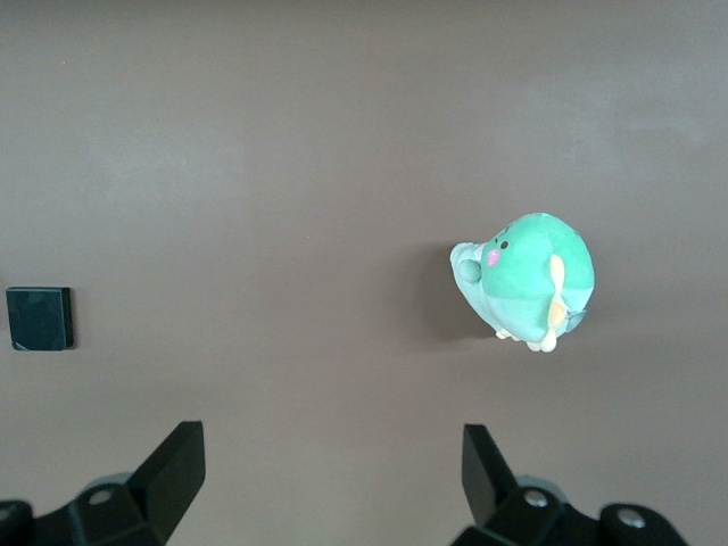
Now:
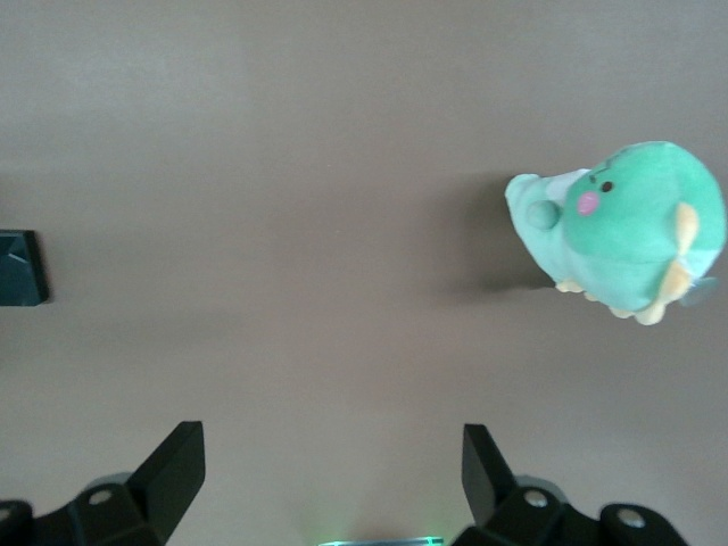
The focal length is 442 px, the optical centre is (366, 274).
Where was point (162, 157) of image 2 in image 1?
[178, 230]
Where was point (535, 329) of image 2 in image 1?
[485, 374]
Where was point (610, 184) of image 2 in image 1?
[506, 243]
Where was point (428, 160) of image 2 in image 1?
[386, 233]
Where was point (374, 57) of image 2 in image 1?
[343, 156]
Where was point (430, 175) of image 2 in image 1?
[389, 244]
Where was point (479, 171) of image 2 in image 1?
[427, 240]
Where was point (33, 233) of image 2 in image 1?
[68, 290]
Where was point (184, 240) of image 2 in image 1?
[190, 296]
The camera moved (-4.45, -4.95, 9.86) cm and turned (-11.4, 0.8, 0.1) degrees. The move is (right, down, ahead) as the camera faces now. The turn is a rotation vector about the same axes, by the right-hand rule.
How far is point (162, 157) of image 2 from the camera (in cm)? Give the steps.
Match in image 1: (178, 230)
Lens distortion: small
With the camera's turn undone = (178, 230) rotated by (11.4, -0.8, -0.1) degrees = (163, 138)
Parallax in y = 138 - 157 = -19 px
Pixels from centre = 138 - 274 = -136 px
Depth = (focal length * move down - pixels from centre * move ahead) / parallax = (442 * (-4.95) - (-136) * 9.86) / (-19) = (-2187.9 - (-1340.96)) / (-19) = -846.94 / (-19) = 44.6 cm
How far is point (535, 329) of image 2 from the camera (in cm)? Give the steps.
Match in image 1: (485, 374)
Lens distortion: small
With the camera's turn undone = (485, 374) rotated by (11.4, -0.8, -0.1) degrees = (476, 284)
Parallax in x = 476 - 535 = -59 px
Pixels from centre = 476 - 366 = 110 px
Depth = (focal length * move right - pixels from centre * move ahead) / parallax = (442 * (-4.45) - 110 * 9.86) / (-59) = (-1966.9 - 1084.6) / (-59) = -3051.5 / (-59) = 51.7 cm
